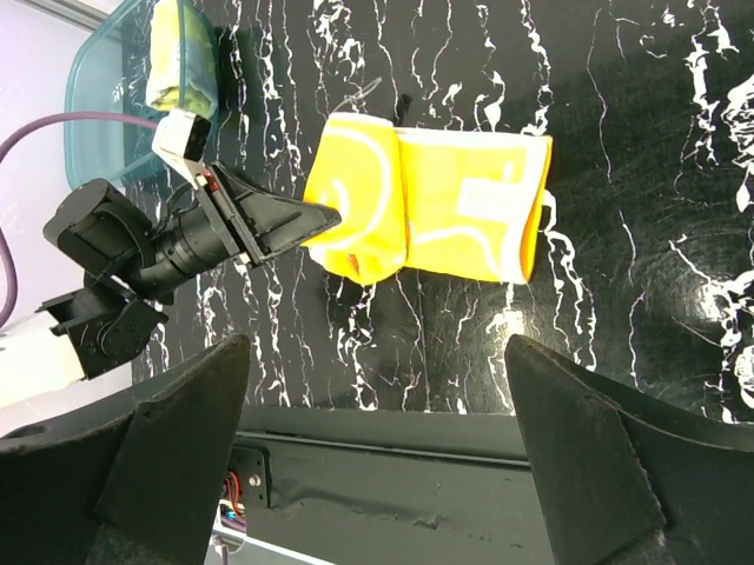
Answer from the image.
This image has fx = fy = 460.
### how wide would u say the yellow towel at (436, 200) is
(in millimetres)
about 124 mm

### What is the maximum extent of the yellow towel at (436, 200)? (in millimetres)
about 212 mm

